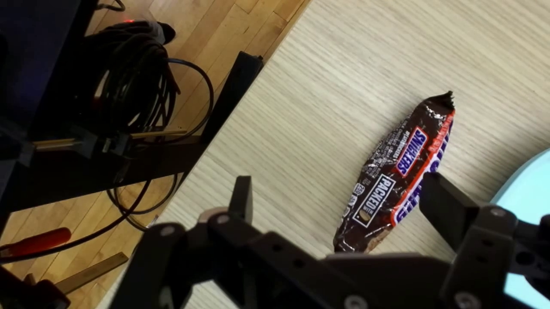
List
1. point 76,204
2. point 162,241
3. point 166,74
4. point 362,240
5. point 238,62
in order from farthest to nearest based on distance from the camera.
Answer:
point 76,204
point 238,62
point 166,74
point 362,240
point 162,241

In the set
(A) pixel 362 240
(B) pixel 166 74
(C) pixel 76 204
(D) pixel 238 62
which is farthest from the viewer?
(C) pixel 76 204

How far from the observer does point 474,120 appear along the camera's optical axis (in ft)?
0.693

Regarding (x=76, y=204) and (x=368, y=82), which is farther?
(x=76, y=204)

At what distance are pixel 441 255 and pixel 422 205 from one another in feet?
0.273

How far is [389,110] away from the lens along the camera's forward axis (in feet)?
0.719

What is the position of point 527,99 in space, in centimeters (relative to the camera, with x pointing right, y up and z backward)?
(16.4, 3.6, -20.6)

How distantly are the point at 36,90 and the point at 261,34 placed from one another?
0.865 metres

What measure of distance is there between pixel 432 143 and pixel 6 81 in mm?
318

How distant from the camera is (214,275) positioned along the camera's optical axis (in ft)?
0.385

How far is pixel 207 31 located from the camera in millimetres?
1050

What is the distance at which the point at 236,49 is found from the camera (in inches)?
40.90

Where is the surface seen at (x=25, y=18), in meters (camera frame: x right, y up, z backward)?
(-0.194, 0.106, -0.244)

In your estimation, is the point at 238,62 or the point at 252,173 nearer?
the point at 252,173

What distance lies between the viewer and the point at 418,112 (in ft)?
0.650

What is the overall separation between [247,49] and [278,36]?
0.109 meters

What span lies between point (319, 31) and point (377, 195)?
0.122 meters

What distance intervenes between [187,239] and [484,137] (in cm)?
20.1

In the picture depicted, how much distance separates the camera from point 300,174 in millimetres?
230

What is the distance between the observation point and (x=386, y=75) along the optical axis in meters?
0.218

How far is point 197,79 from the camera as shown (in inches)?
41.73

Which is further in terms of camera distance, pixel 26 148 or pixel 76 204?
pixel 76 204

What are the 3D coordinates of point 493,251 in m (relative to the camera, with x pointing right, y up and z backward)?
(0.060, -0.027, -0.088)
